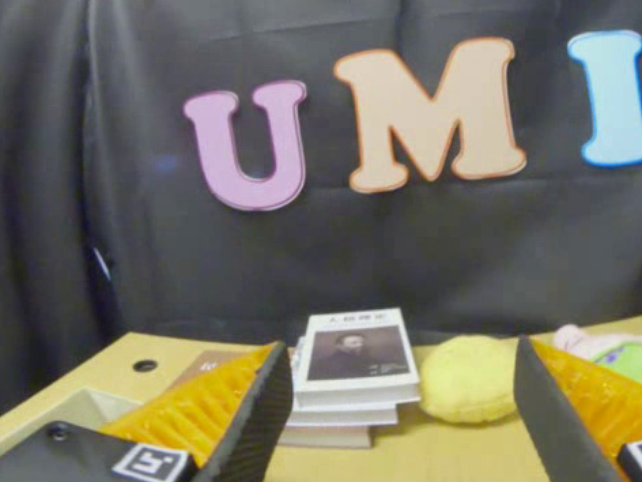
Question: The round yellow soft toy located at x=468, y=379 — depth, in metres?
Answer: around 0.563 m

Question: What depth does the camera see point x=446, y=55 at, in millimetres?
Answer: around 799 mm

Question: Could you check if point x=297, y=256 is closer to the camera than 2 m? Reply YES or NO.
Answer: YES

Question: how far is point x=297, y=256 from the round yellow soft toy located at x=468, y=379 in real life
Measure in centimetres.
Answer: around 57.5 cm

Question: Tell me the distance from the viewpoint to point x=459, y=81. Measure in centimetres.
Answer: around 80.8 cm

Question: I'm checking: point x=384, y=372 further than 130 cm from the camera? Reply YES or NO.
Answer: NO

